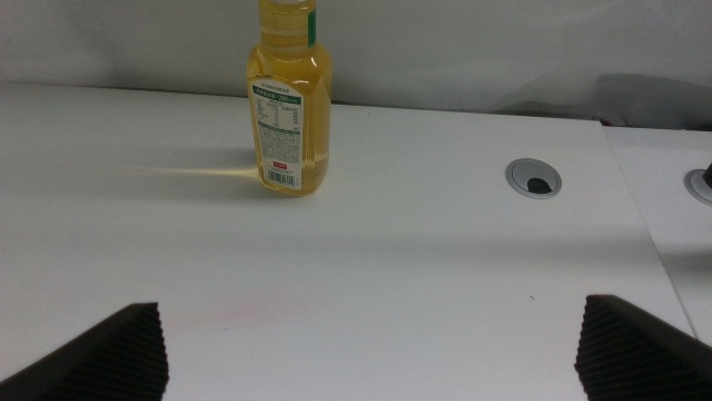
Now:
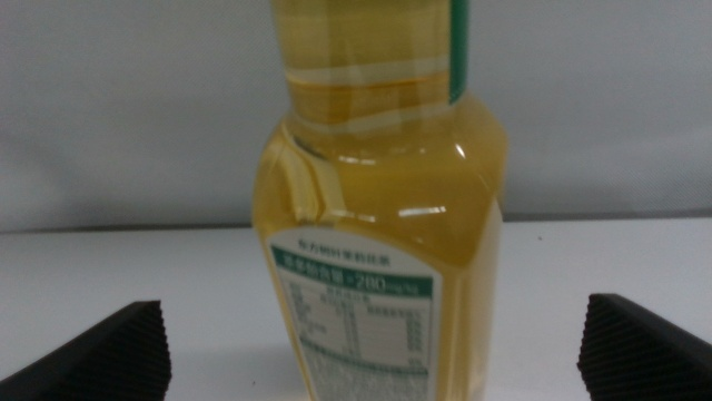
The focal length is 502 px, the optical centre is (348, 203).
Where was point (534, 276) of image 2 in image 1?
[361, 129]
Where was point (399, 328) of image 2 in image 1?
[291, 115]
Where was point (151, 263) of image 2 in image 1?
[168, 108]
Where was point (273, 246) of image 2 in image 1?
[253, 85]
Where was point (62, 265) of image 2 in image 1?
[117, 105]
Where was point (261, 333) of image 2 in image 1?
[231, 143]
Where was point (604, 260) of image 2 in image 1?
[394, 124]
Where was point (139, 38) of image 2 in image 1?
out of view
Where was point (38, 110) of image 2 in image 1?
[109, 17]
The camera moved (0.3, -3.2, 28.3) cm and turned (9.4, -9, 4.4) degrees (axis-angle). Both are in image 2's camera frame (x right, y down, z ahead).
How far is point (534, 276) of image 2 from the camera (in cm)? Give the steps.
Same point in image 1: (361, 129)
Lens distortion: small
Without the rotation = (361, 129) rotated by (-9.4, 9, -4.4) degrees = (438, 208)
Shift in x = 438 - 534 = -96 px
Pixels from centre = 438 - 348 = 90 px
Depth = (focal length · move right - pixels from centre · move ahead) / shift = (502 · 0.3 - 90 · 28.3) / (-96) = (150.6 - 2547) / (-96) = -2396.4 / (-96) = 25.0 cm
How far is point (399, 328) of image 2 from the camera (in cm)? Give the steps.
Same point in image 1: (291, 115)
Lens distortion: small
Without the rotation = (291, 115) rotated by (-9.4, 9, -4.4) degrees = (367, 200)
Shift in y = 200 - 328 = -128 px
Pixels from centre = 200 - 203 = -3 px
Depth = (focal length · move down - pixels from centre · move ahead) / shift = (502 · (-3.2) - (-3) · 28.3) / (-128) = (-1606.4 - (-84.9)) / (-128) = -1521.5 / (-128) = 11.9 cm
